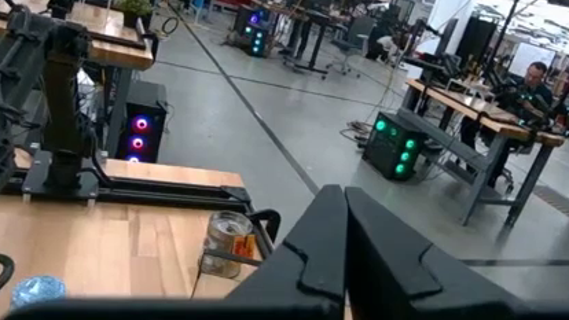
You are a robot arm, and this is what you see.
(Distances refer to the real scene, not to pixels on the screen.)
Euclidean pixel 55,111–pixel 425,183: 3.8 metres.
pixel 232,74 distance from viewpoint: 5.6 metres.
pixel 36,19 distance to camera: 0.5 metres.
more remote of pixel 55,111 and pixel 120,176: Pixel 120,176.
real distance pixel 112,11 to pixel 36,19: 2.3 metres.
